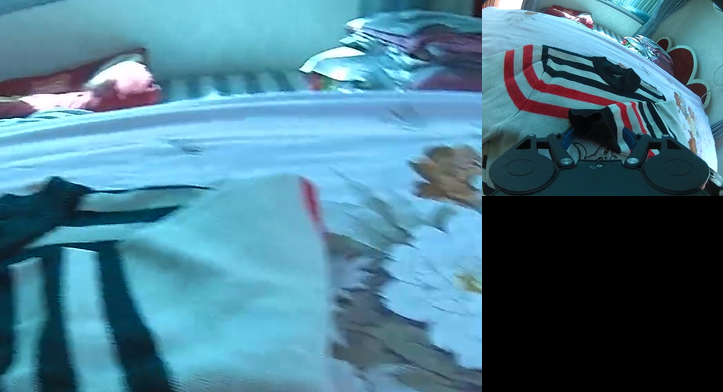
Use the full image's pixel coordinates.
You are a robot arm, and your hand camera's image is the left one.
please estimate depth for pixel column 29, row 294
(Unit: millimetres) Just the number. 253
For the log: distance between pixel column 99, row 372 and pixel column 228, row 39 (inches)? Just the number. 71.4
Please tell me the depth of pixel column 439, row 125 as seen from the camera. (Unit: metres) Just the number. 0.506
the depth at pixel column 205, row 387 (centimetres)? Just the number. 18.9
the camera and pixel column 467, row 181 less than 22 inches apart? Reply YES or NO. YES
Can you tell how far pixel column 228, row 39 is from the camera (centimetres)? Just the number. 188.7
